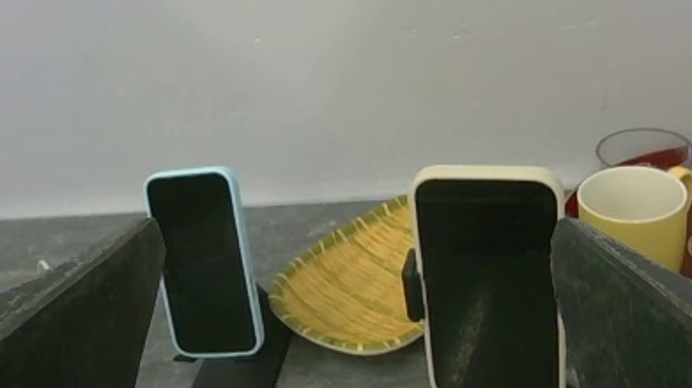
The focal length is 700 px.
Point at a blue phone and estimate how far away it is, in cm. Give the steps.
Pixel: (211, 298)
Edges: (188, 169), (221, 357)
Span in the image = √((221 - 188)² + (357 - 169)²) = 191 px
Physical span ≈ 15.4 cm
Distance from the camera = focal length · physical span / span in the image = 700 · 15.4 / 191 = 56.4 cm
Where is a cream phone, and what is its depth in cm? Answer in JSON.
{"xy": [482, 218], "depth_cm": 34.1}
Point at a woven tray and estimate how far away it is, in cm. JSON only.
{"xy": [337, 296], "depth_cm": 64.2}
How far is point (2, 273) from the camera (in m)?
0.805
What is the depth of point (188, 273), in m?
0.537
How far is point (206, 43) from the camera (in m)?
0.795
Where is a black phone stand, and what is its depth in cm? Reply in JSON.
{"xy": [243, 381], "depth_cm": 56.8}
